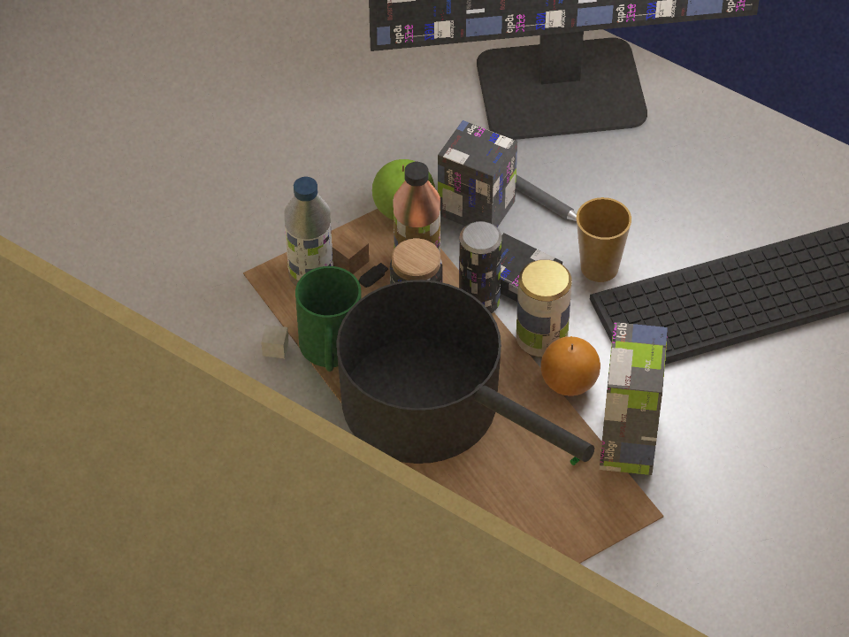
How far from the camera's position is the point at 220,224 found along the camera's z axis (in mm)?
3150

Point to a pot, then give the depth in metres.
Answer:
(428, 374), 2.985 metres

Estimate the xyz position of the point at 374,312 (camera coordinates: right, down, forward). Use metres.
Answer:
(-0.062, -0.007, 2.954)

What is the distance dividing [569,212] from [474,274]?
225mm

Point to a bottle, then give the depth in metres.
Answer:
(307, 230), 2.982 metres

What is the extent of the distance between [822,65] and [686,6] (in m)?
1.293

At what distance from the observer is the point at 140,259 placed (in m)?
3.112

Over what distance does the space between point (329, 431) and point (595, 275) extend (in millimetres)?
870

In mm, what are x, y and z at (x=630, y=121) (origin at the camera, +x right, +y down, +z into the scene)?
(282, -270, 3249)

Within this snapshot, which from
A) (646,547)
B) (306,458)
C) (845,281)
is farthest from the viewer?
(845,281)

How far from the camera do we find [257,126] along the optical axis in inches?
128.33

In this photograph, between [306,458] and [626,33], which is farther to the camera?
[626,33]

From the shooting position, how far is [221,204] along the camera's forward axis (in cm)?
317.1

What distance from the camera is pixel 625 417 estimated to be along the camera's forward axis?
2807 millimetres

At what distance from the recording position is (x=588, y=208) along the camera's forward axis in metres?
3.047

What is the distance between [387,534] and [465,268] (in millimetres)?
711

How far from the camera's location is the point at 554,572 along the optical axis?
218.2 centimetres

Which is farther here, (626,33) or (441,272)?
(626,33)

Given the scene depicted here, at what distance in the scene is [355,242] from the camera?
3078 millimetres
